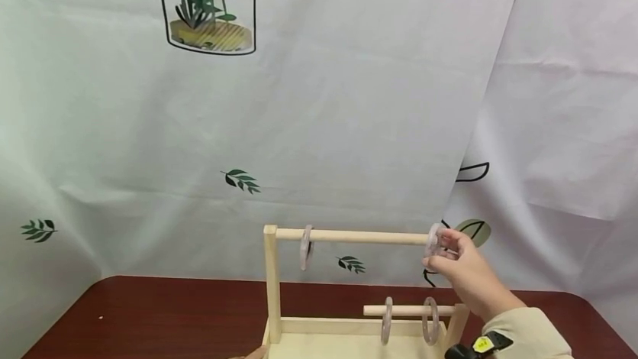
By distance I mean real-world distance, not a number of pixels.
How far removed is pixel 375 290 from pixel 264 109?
0.454 metres

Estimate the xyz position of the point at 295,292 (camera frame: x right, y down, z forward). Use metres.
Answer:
(-0.051, 0.269, 0.739)

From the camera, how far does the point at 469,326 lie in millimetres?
471

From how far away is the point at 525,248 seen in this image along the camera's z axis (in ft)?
2.184

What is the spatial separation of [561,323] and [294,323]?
1.522ft

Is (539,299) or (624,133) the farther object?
(539,299)

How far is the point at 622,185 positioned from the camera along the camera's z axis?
0.514 meters

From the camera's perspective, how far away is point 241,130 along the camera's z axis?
54.9 cm

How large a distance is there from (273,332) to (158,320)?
0.207 meters

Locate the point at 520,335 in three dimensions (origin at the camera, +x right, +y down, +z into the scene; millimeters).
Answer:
(206, 176, 333)

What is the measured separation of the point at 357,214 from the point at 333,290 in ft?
0.726

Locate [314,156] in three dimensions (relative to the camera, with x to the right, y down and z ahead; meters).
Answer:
(-0.006, -0.041, 0.572)

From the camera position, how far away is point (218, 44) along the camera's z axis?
0.489 m

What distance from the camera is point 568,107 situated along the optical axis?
0.526 metres

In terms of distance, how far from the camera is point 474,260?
0.415m

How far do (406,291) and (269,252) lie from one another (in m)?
0.358

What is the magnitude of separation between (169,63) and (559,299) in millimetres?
810

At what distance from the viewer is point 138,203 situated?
614 millimetres

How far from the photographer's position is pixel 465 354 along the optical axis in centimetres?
35.5
